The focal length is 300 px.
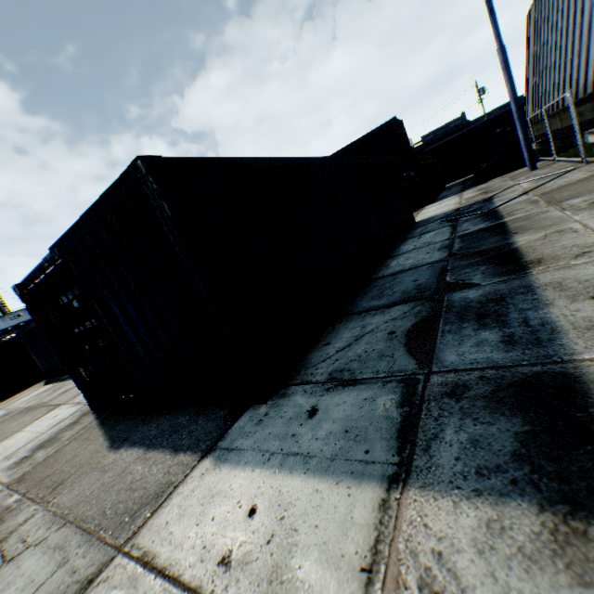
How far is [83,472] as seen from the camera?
12.8 ft

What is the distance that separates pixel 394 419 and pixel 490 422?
2.19ft

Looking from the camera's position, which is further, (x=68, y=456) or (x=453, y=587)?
(x=68, y=456)

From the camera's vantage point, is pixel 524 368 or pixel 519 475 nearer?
pixel 519 475

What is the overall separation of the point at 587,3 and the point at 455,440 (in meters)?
23.2

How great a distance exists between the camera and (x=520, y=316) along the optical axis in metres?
3.01

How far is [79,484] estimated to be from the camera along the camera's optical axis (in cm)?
363

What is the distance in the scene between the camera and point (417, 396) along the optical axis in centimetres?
255

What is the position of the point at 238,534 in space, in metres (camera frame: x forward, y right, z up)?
(2.02, -0.39, -1.61)

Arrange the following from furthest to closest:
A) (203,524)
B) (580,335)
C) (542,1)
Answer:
(542,1) → (580,335) → (203,524)

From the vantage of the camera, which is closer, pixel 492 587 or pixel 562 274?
pixel 492 587

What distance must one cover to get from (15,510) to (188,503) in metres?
3.00

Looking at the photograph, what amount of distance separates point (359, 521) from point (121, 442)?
3.95 metres

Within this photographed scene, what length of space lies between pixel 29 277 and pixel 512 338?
7.60 m

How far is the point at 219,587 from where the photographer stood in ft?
5.71

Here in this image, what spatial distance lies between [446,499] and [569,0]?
1072 inches

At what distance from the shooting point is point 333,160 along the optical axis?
726 centimetres

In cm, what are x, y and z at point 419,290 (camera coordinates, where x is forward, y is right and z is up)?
(493, 203, 10)

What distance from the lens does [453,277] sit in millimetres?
4824

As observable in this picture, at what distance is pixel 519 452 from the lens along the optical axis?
5.69ft

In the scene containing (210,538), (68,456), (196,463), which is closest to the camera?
(210,538)

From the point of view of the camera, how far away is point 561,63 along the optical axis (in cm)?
1822

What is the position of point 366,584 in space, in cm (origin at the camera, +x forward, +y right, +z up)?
(145, 34, -140)
